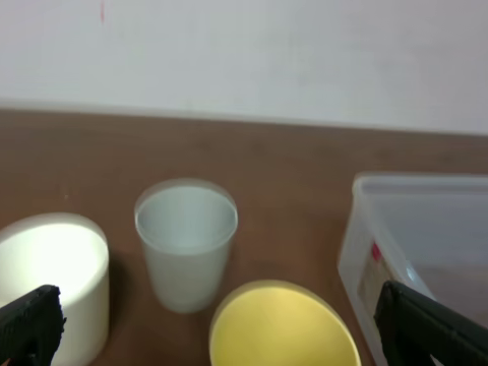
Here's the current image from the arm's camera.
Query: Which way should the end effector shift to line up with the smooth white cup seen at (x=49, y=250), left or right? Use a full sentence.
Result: Aligning the TCP with the smooth white cup seen at (x=49, y=250) requires a shift to the left.
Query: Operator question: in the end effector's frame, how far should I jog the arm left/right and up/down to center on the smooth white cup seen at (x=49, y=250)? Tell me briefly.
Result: Go 11.5 cm left and 7.2 cm down.
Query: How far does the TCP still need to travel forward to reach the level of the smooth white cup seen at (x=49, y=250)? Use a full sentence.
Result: Along where the gripper points, the separation between its tips and the smooth white cup seen at (x=49, y=250) is 11.6 cm.
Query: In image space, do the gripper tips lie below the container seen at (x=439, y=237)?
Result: Yes.
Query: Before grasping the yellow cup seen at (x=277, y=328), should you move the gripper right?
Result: yes
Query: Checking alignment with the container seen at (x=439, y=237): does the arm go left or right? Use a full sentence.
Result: In the photo, the container seen at (x=439, y=237) is found to the right of the gripper.
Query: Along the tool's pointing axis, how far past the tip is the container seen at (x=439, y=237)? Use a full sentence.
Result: Along the gripper's pointing direction, the container seen at (x=439, y=237) lies ahead of the fingertips by 17.8 cm.
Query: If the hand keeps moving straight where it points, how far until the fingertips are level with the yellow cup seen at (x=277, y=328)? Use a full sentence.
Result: Only counting the approach direction, the yellow cup seen at (x=277, y=328) is forward of the fingertip plane by 7.3 cm.
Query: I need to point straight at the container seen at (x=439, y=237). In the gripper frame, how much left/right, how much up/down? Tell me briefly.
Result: The gripper should go 20.8 cm right and 10.4 cm down.
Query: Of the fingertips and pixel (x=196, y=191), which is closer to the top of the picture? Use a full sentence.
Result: Pixel (x=196, y=191) is closer to the top edge than the fingertips.
